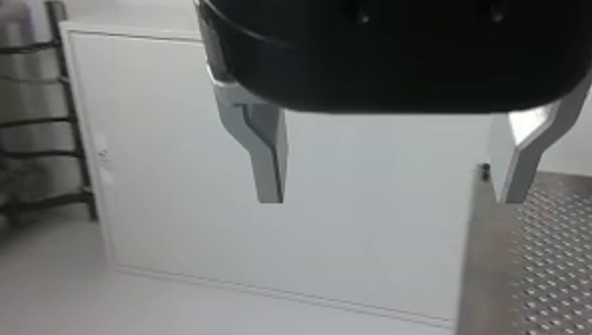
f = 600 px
Work out how far the spot at [134, 220] is from the camera's viewpoint.
Answer: The spot at [134, 220] sits about 1.70 m away.
What's the depth to the white cabinet at [216, 200]?
Answer: Close to 1.58 m.
Is the spot at [40, 124] in front of the spot at [210, 256], as seen from the camera?
Answer: No.
Depth reading at the spot at [363, 132]?
Answer: About 1.36 m.
Report the point-to-point distance between the white cabinet at [216, 200] and the spot at [363, 132].
Answer: Roughly 0.45 m.
